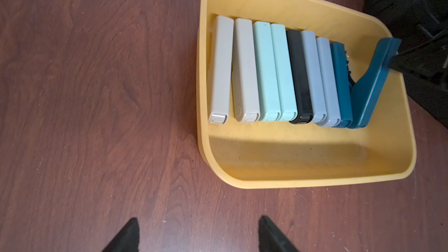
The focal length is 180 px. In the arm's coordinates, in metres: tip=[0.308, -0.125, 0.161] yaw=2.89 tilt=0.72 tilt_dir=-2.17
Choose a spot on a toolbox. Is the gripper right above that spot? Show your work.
Toolbox: at (372, 81)
Where the gripper would land: (169, 182)
Error right in the image: about 0.303 m
Error up in the image: about 0.139 m
Image right, in the arm's axes = (cos(yaw), sin(yaw)) = (cos(2.89), sin(2.89)) = (-0.969, 0.249)
Image up, in the arm's axes = (-sin(yaw), cos(yaw)) = (-0.249, -0.969)
Move = error right * image right + error up * image up = 0.303 * (-0.969, 0.249) + 0.139 * (-0.249, -0.969) = (-0.328, -0.059) m
New position = tip + move = (0.308, -0.125) + (-0.328, -0.059) = (-0.020, -0.184) m
Distance to move = sqrt((-0.328)^2 + (-0.059)^2) = 0.333 m
Lined up (within 0.02 m)? 0.333 >= 0.02, so no
